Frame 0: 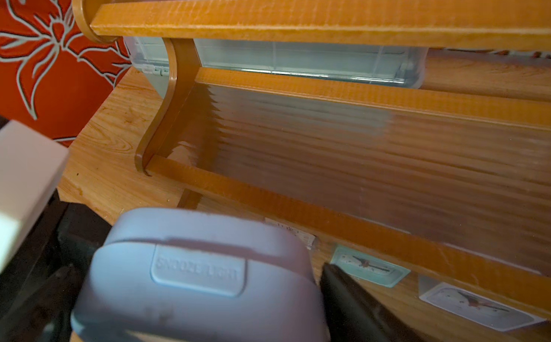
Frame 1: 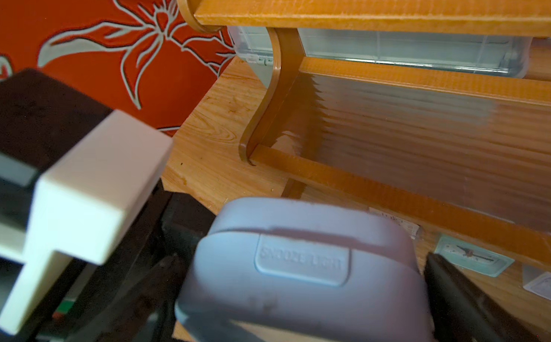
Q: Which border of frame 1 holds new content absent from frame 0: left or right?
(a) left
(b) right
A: (a) left
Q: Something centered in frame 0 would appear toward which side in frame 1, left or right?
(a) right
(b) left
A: (a) right
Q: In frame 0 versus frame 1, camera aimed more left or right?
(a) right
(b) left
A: (a) right
